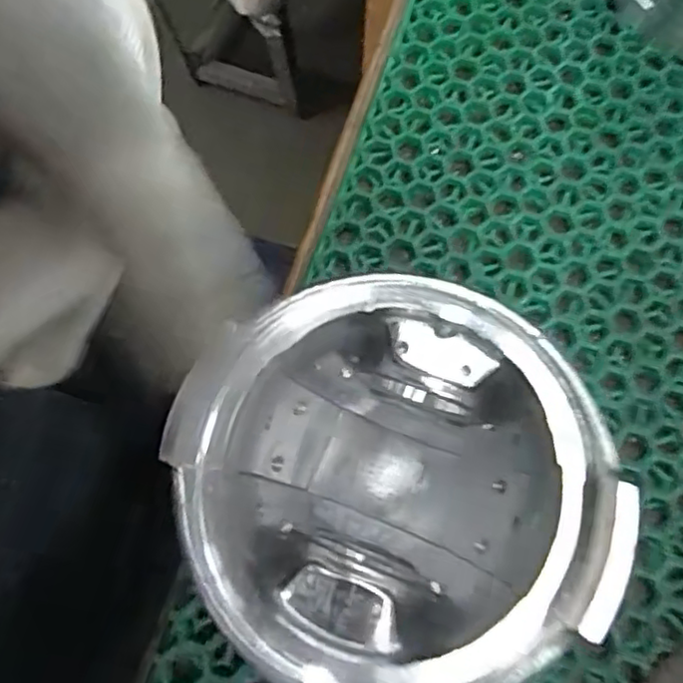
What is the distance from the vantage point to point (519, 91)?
0.789 ft

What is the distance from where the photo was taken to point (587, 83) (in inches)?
9.41

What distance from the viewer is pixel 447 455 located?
19.3 cm

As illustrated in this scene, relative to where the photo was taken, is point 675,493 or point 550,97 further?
point 550,97

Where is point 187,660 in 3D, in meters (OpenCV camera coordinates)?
(-0.044, 0.092, 0.208)

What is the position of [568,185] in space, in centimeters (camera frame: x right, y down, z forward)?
(8.7, -5.9, 23.0)

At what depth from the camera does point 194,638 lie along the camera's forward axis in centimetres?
20.8

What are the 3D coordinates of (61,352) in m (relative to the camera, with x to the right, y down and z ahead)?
(-0.068, 0.001, 0.166)

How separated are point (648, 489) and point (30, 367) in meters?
0.184

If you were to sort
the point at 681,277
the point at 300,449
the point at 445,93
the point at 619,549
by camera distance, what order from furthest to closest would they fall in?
the point at 445,93, the point at 681,277, the point at 300,449, the point at 619,549

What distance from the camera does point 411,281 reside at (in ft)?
0.468

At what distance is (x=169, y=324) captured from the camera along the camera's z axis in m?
0.114

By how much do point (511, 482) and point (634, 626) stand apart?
0.069 metres

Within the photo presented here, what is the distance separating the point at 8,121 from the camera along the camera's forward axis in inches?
4.24

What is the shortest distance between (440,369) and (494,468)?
4.6 cm

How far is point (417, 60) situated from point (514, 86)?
4.1 centimetres

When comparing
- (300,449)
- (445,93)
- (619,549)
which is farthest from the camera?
(445,93)

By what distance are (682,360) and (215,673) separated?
178 mm

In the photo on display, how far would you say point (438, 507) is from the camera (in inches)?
7.56

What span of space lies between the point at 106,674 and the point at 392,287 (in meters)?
0.324

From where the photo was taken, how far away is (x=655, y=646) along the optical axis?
7.76 inches
